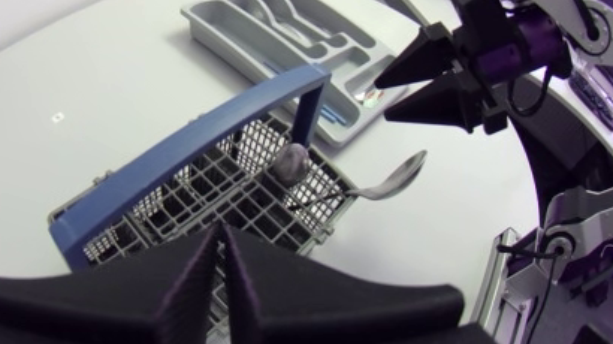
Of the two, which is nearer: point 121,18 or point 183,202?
point 183,202

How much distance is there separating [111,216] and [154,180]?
0.027m

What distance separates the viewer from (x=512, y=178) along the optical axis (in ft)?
1.889

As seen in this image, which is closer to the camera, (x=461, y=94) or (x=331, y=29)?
(x=461, y=94)

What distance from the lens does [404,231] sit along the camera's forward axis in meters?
0.438

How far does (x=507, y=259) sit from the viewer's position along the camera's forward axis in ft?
1.336

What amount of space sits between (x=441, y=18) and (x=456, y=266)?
82.2 cm

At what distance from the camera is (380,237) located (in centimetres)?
42.2

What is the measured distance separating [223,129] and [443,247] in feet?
1.251

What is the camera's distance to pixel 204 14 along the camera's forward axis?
0.548 m

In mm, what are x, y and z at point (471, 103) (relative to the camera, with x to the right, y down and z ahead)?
(138, -51, 252)

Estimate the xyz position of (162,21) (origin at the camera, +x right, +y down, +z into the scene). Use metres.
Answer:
(-0.266, -0.289, 0.559)

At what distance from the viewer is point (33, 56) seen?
1.393 ft

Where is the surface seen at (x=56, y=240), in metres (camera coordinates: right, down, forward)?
(-0.108, 0.033, 0.118)

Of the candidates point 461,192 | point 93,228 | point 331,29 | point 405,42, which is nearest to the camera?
point 93,228

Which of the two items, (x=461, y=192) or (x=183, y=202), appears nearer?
(x=183, y=202)

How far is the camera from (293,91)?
206 mm

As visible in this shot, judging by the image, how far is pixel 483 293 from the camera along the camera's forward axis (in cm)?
40.1

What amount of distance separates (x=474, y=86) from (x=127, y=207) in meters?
0.259

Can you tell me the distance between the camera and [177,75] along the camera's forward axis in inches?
19.11

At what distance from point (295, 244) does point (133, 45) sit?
46.7cm

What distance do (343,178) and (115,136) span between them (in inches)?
11.82

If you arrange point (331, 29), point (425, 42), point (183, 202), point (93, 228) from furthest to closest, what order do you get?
point (331, 29), point (425, 42), point (183, 202), point (93, 228)
